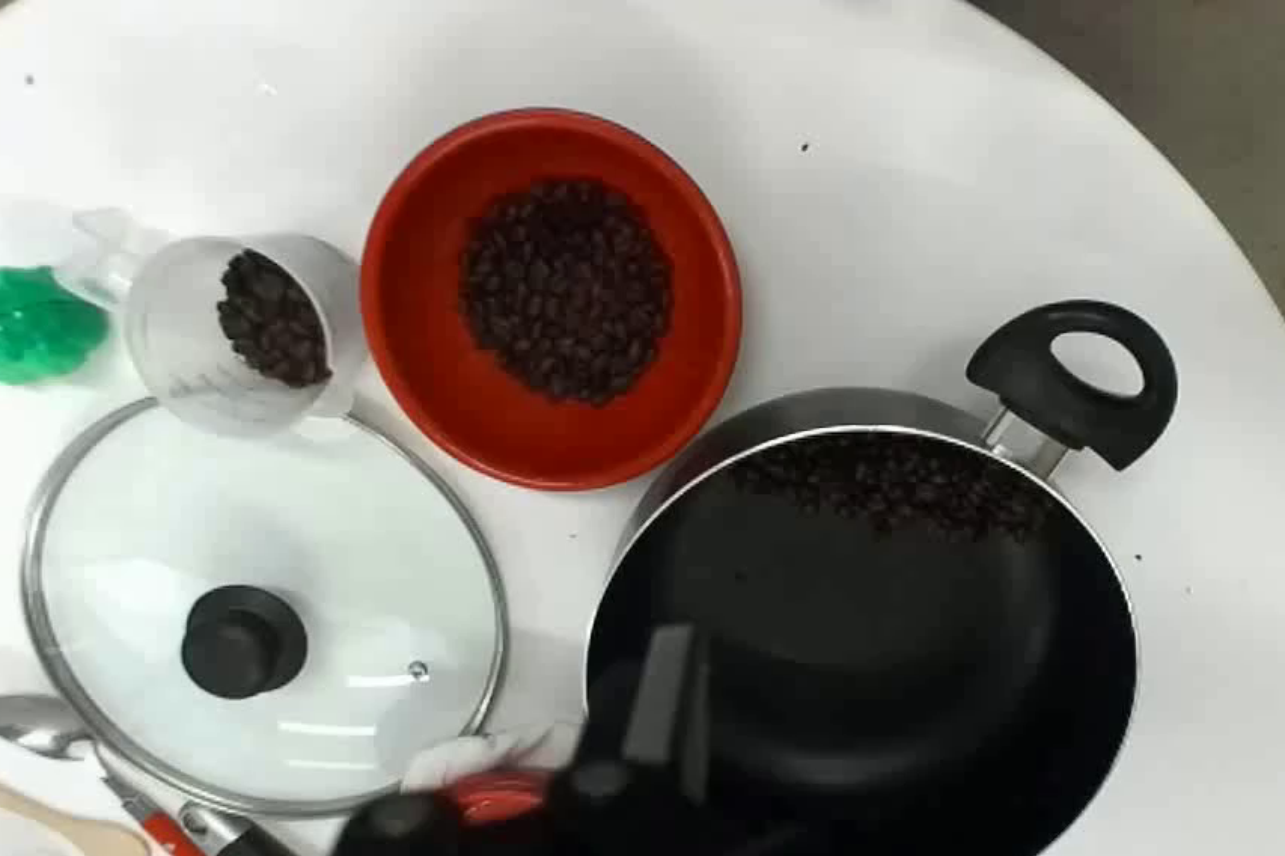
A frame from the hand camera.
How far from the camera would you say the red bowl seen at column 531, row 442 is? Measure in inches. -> Approximately 18.7in
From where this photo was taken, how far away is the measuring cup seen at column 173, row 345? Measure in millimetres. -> Approximately 525mm
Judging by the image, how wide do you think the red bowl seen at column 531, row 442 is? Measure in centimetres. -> Approximately 15.0cm
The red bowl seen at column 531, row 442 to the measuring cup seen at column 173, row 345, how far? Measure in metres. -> Approximately 0.195m
